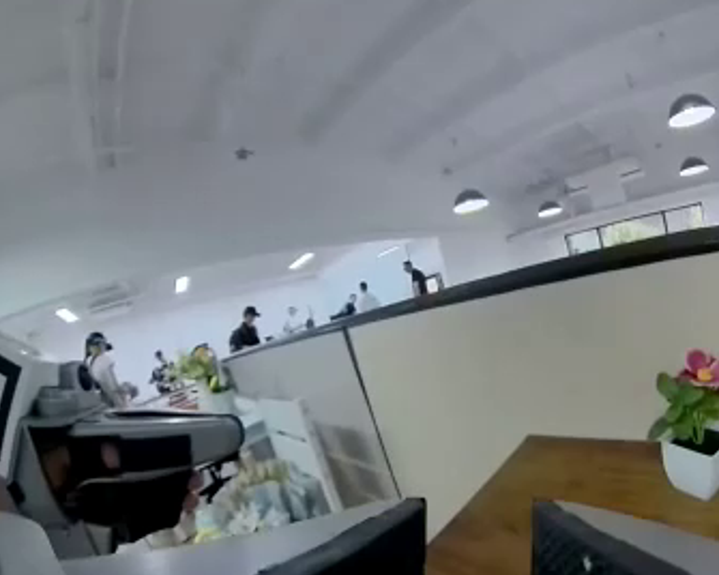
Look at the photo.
**Question:** In this picture, how far from the camera is the point at x=323, y=359?
**Answer:** 106.2 cm.

**Question:** how far past the point at x=653, y=470 is the point at x=374, y=367, depth-wise
**Answer:** 58.5 cm.

**Question:** Between the point at x=374, y=367 and the point at x=202, y=453, what's the distance?
**Answer:** 65.4 cm.

**Question:** What's the camera depth reading for the point at x=561, y=243?
**Answer:** 533.7 cm.

**Question:** depth from camera for the point at x=331, y=69
**Answer:** 345.9 cm.

**Question:** Estimate depth: the point at x=447, y=192.
**Answer:** 546.4 cm.

